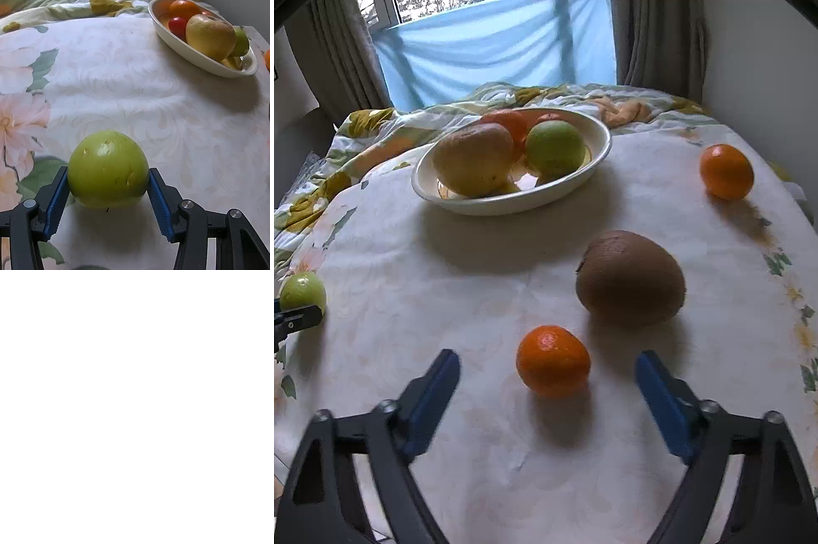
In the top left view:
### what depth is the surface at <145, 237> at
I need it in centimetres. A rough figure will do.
Depth: 12 centimetres.

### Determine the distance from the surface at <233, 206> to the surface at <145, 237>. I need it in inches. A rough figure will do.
Around 4 inches, point to point.

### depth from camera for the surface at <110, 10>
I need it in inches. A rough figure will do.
About 20 inches.

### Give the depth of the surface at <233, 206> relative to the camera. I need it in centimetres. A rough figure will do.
I'd estimate 15 centimetres.

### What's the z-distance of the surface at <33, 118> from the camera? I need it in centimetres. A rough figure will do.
That's 14 centimetres.

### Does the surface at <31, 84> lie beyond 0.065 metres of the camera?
Yes

